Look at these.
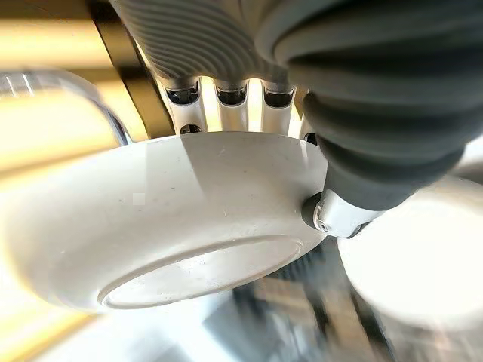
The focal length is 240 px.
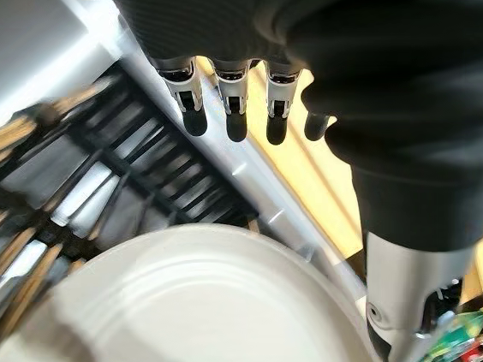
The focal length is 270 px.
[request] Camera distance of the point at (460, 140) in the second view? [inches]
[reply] 1.9 in
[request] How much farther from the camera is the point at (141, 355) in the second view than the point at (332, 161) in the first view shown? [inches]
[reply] 3.3 in
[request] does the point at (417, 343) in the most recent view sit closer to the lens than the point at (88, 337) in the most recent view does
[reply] yes
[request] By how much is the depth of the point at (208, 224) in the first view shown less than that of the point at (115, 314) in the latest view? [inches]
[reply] 2.3 in
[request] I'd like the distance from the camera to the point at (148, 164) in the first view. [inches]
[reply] 3.6 in
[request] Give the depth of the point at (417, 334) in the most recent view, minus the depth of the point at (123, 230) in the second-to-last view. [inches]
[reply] -0.9 in
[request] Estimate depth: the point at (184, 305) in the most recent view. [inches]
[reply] 6.3 in
